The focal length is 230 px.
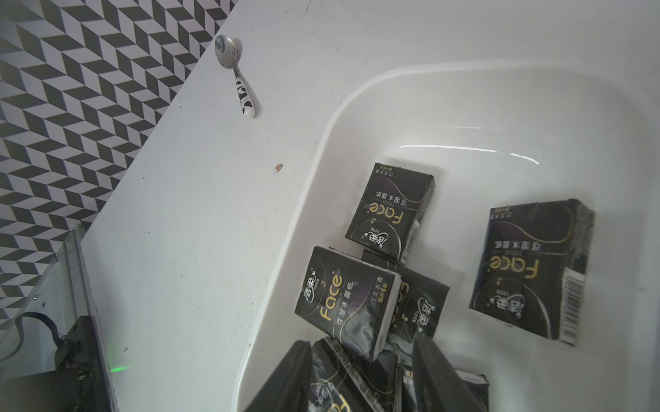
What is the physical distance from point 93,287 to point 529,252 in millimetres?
552

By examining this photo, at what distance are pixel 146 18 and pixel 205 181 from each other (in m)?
0.31

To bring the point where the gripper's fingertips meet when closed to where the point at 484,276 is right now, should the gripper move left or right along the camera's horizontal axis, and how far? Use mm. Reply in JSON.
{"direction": "right", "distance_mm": 80}

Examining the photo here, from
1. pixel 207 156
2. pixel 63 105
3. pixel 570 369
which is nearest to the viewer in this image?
pixel 570 369

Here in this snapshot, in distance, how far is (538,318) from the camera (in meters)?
0.11

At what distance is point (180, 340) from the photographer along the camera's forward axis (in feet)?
0.84

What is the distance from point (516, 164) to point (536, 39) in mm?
104

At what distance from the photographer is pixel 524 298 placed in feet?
0.39

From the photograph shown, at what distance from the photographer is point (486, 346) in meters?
0.14

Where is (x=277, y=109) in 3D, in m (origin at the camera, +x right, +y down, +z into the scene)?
(-0.076, -0.120, 0.287)

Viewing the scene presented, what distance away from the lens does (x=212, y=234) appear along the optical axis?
279 mm

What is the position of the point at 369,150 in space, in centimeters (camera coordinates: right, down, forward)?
(2.6, -4.8, 19.1)

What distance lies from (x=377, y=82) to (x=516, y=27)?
14.2 centimetres

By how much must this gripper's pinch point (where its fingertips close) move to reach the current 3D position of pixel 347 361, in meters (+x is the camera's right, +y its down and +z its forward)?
(0.001, 0.034, 0.047)

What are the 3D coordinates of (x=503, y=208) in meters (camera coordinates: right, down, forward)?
(0.096, -0.002, 0.135)

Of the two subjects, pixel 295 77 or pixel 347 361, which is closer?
pixel 347 361

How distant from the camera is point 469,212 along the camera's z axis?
0.16 meters

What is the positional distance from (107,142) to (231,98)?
11.31 inches

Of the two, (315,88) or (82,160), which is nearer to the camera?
(315,88)

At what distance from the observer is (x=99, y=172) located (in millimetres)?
439

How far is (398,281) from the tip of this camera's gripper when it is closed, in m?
0.06

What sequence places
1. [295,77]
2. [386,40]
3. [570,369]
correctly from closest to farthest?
[570,369] < [386,40] < [295,77]

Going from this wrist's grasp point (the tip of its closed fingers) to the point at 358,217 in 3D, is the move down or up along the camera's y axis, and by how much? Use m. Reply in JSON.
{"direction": "up", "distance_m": 0.047}

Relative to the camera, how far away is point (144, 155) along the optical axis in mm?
407

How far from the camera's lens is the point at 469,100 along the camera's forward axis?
134 millimetres

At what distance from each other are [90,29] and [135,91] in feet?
0.28
